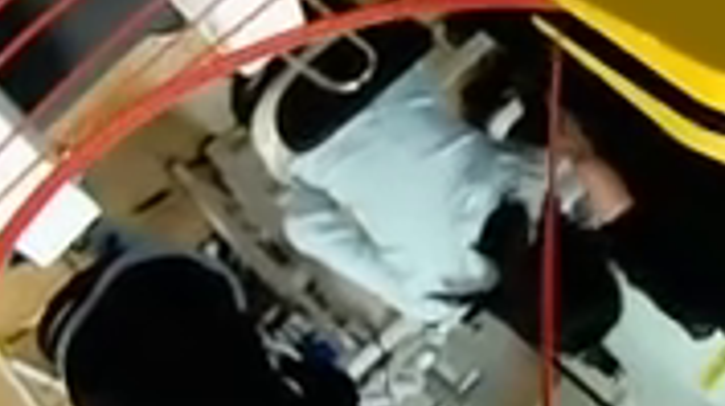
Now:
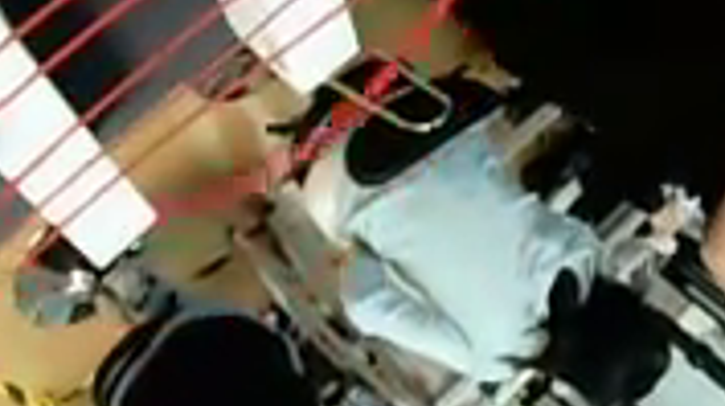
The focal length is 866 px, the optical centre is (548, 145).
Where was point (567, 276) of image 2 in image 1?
[509, 209]
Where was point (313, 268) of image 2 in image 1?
[253, 198]
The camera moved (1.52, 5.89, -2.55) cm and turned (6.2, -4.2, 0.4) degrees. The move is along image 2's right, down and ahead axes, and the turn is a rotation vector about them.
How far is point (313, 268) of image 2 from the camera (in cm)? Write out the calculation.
In image 1: (253, 198)
Lens distortion: too large to triangulate
Depth ≈ 241.1 cm
